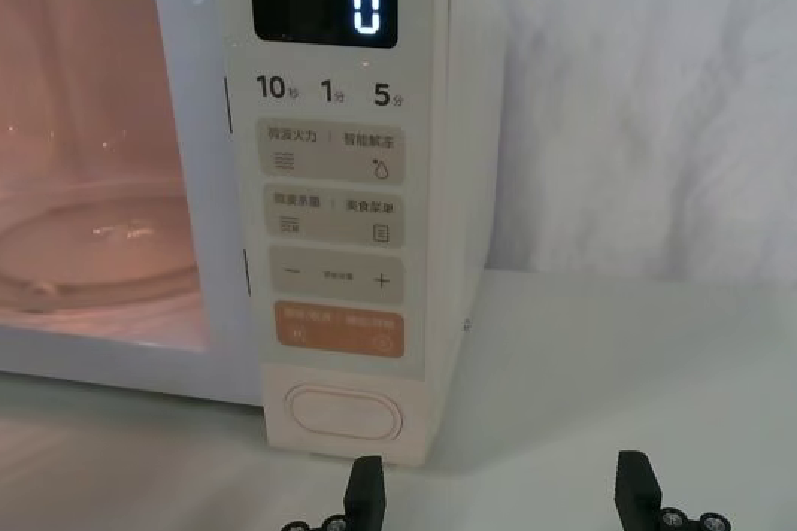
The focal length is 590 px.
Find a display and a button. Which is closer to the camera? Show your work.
Display: at (326, 8), depth ≈ 20.5 cm
Button: at (342, 415), depth ≈ 28.0 cm
Comparison: 20.5 < 28.0
Answer: display
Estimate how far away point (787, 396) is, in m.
0.39
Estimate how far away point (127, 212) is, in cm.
46.6
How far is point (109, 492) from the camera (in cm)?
27.8
